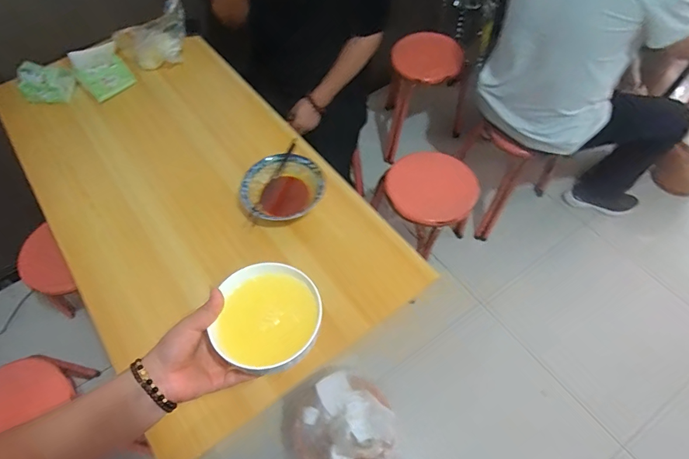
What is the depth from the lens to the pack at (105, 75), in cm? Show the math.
Edge pixels: (74, 51), (104, 102)
Physical span parallel to the image plane ≈ 15.9 cm
Span in pixels = √((104 − 74)² + (102 − 51)²) = 59 px
Focal length ≈ 410 px
Distance = focal length × physical span ÷ span in pixels = 410 × 15.9 ÷ 59 = 110.5 cm
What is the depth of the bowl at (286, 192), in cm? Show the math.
Edge pixels: (238, 189), (324, 189)
Physical span parallel to the image plane ≈ 19.0 cm
Span in pixels = 324 − 238 = 86 px
Distance = focal length × physical span ÷ span in pixels = 410 × 19.0 ÷ 86 = 90.6 cm
